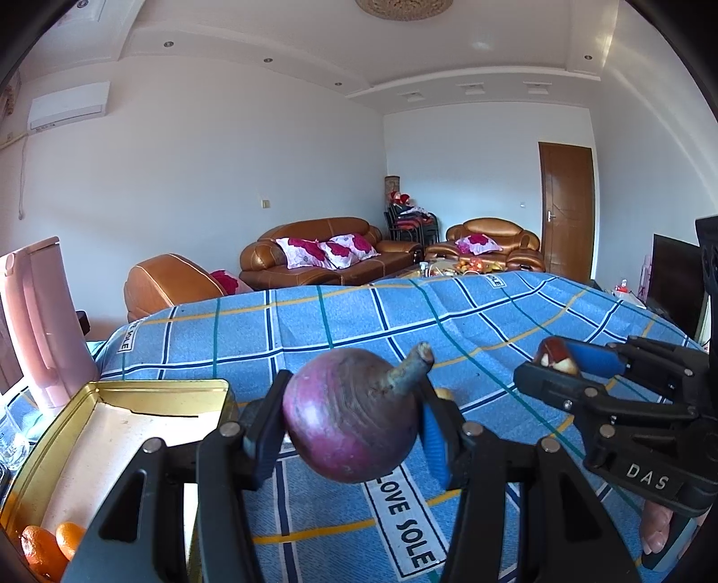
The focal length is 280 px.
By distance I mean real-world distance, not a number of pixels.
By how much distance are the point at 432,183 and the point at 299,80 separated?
255.7 cm

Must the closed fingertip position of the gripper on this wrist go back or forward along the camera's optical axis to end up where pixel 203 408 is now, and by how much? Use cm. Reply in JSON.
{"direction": "forward", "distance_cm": 9.1}

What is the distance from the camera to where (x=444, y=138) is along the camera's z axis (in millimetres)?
3561

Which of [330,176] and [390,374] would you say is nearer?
[390,374]

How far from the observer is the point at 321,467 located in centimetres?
7.9

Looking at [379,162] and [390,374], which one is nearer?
[390,374]

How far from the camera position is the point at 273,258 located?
241.7 cm

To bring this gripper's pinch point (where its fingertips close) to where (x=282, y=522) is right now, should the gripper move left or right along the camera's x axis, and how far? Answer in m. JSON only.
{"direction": "left", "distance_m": 0.045}

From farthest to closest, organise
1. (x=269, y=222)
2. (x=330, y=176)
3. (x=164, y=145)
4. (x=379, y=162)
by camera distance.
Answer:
(x=379, y=162) → (x=330, y=176) → (x=269, y=222) → (x=164, y=145)

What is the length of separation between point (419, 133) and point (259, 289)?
363.7cm

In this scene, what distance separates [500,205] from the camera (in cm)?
343.7

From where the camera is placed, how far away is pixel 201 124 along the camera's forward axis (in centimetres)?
188.2

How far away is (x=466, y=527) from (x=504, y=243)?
147.24 inches

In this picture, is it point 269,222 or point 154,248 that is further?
point 269,222

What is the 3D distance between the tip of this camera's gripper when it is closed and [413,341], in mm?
240

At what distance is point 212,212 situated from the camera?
2.234 m

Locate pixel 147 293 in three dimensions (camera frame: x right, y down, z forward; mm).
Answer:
(-1018, -68, 1097)

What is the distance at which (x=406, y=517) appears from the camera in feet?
0.449

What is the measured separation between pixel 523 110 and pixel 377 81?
2.222 m

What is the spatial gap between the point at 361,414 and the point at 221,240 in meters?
2.699

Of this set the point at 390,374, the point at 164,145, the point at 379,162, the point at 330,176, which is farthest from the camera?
the point at 379,162

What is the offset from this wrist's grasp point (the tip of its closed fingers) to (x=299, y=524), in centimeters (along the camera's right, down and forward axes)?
(-3.3, 10.7, 0.4)

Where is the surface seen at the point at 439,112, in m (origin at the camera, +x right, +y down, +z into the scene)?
(1.423, -3.138, 3.444)

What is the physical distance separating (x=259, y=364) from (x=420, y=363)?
0.278 metres

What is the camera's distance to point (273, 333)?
1.156ft

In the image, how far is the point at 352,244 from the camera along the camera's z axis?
2.943m

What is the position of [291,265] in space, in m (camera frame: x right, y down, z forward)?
(-0.528, -0.368, 2.381)
